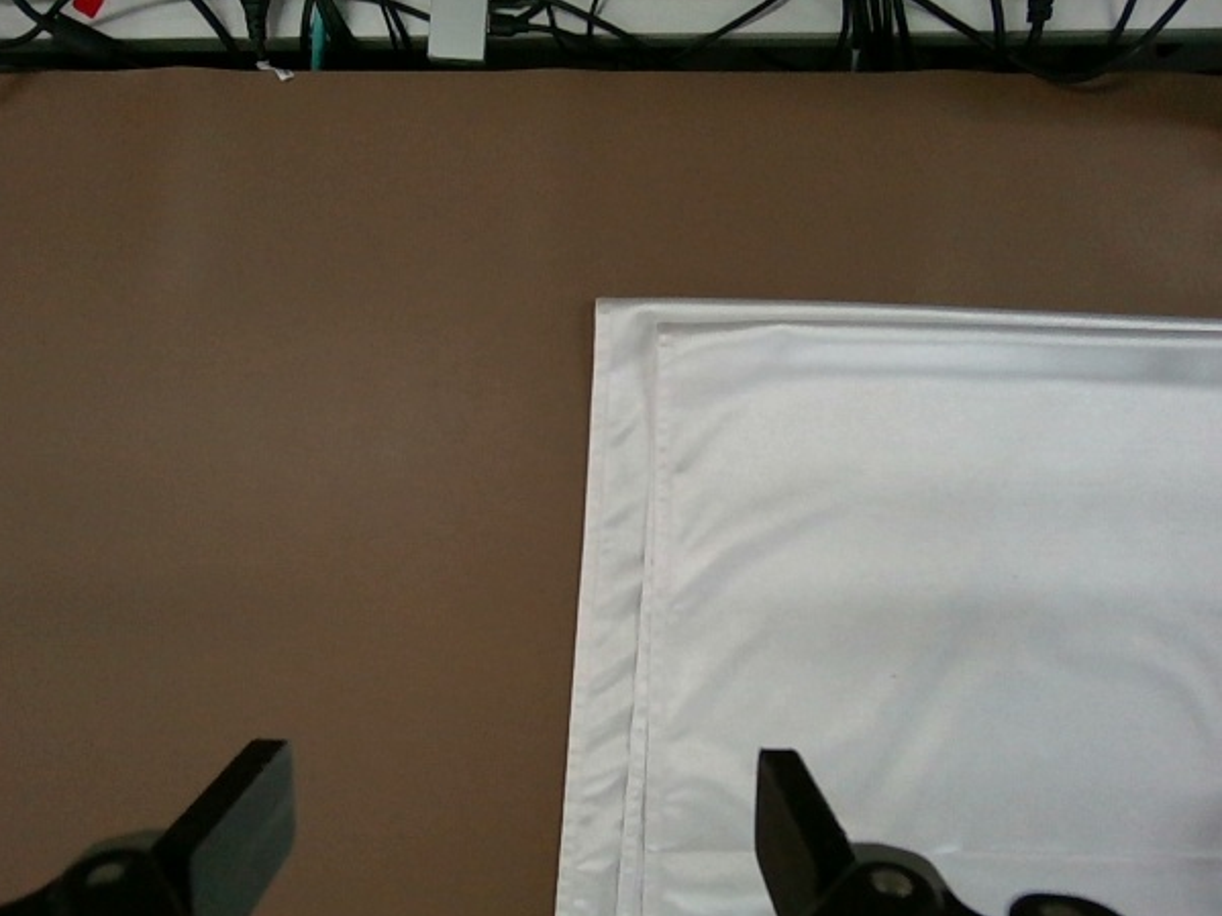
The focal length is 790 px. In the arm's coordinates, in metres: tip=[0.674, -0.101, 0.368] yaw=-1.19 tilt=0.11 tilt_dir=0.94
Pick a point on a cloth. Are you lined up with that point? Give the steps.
Cloth: at (902, 543)
Spot straight below the gripper: (593, 580)
Offset right in the picture ≈ 0.204 m
Offset up in the picture ≈ 0.023 m
Picture right, in the arm's axes = (cos(yaw), sin(yaw)) = (cos(-1.19), sin(-1.19)) = (0.372, -0.928)
Picture up, in the arm's axes = (-sin(yaw), cos(yaw)) = (0.928, 0.372)
Move = offset right · picture right + offset up · picture up = 0.204 · (0.372, -0.928) + 0.023 · (0.928, 0.372) = (0.097, -0.181) m
Target = tip + move = (0.674, -0.101) + (0.097, -0.181) = (0.771, -0.282) m
Length of the move = √(0.097² + (-0.181)²) = 0.205 m
Lined up (within 0.02 m)? 0.205 ≥ 0.02, so no
